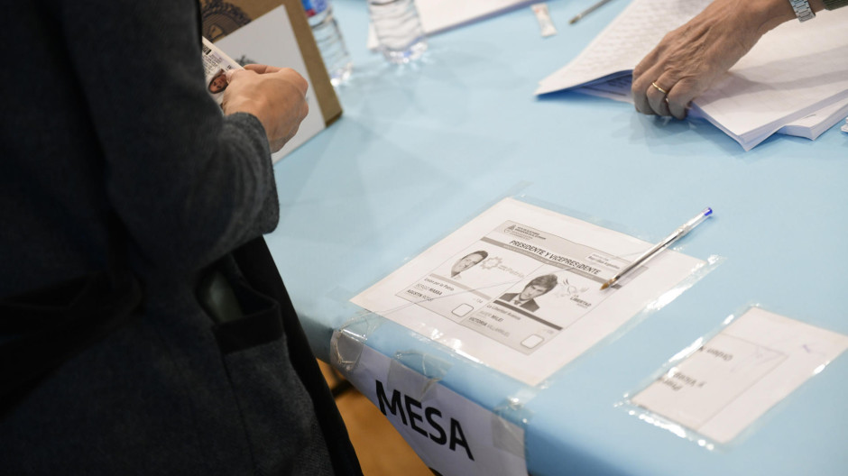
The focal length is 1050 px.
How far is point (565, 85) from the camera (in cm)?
133.5
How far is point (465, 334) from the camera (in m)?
0.95
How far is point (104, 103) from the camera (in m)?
0.76
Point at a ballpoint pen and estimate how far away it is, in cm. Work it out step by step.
Pixel: (660, 245)
Opposite edges: (601, 288), (712, 209)
Span in pixels = sqrt((712 - 601)^2 + (288 - 209)^2) = 136 px
True span ≈ 12.9 cm
Distance from the camera = focal length * true span / span in pixels = 1050 * 12.9 / 136 = 99.6 cm
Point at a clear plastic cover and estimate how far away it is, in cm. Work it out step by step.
Pixel: (529, 289)
Opposite edges: (355, 303), (721, 260)
Span in pixels = sqrt((721 - 355)^2 + (303 - 260)^2) = 369 px
True span ≈ 34.4 cm
Distance from the camera = focal length * true span / span in pixels = 1050 * 34.4 / 369 = 97.9 cm
